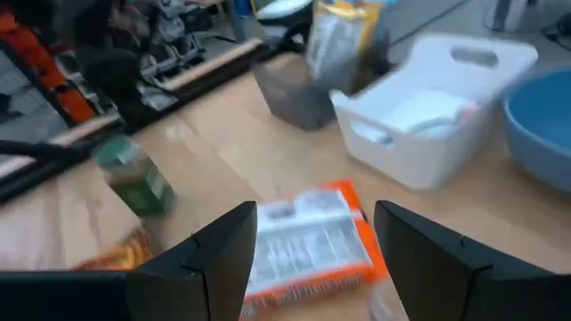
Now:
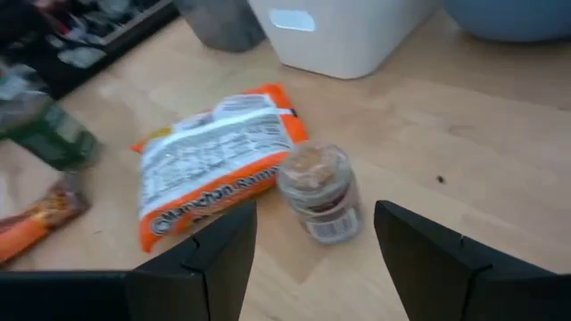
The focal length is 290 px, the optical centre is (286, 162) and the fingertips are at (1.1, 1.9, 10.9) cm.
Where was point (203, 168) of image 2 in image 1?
[291, 264]
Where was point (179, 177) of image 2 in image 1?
[270, 268]
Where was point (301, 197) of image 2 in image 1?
out of view
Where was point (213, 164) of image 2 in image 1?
[299, 261]
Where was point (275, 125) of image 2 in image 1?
[350, 229]
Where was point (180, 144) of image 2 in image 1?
[270, 235]
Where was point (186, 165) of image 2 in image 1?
[276, 258]
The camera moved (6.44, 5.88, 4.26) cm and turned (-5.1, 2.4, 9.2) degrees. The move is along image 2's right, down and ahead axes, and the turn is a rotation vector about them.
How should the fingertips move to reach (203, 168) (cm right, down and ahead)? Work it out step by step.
In image 1: (291, 264)
Lens distortion: small
With the camera's turn undone = (291, 264) rotated by (5.1, -2.4, -9.2) degrees = (293, 235)
Disparity in x = 293 - 203 = 90 px
Pixels from centre = 293 - 286 = 7 px
Depth = (focal length * move right - pixels from centre * move ahead) / disparity = (290 * 6.44 - 7 * 4.26) / 90 = (1867.6 - 29.82) / 90 = 1837.78 / 90 = 20.4 cm
Right of the camera = (x - centre x) * depth / focal length = (203 - 286) * 20.4 / 290 = -5.8 cm
Down from the camera = (y - centre y) * depth / focal length = (168 - 162) * 20.4 / 290 = 0.4 cm
From the fingertips = (right, down, depth) - fingertips = (-5.8, 0.4, 20.4) - (1.1, 1.9, 10.9) = (-6.9, -1.5, 9.5) cm
If I closed now, would that point be between the fingertips? no
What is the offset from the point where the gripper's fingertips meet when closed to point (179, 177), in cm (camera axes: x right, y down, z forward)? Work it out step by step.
In image 1: (270, 268)
Lens distortion: small
With the camera's turn undone = (270, 268) rotated by (5.1, -2.4, -9.2) degrees = (273, 242)
Disparity in x = 273 - 179 = 94 px
Pixels from centre = 273 - 286 = -13 px
Depth = (focal length * move right - pixels from centre * move ahead) / disparity = (290 * 6.44 - (-13) * 4.26) / 94 = (1867.6 - (-55.38)) / 94 = 1922.98 / 94 = 20.5 cm
Right of the camera = (x - centre x) * depth / focal length = (179 - 286) * 20.5 / 290 = -7.6 cm
Down from the camera = (y - centre y) * depth / focal length = (177 - 162) * 20.5 / 290 = 1.1 cm
From the fingertips = (right, down, depth) - fingertips = (-7.6, 1.1, 20.5) - (1.1, 1.9, 10.9) = (-8.7, -0.8, 9.6) cm
If I closed now, would that point be between the fingertips? no
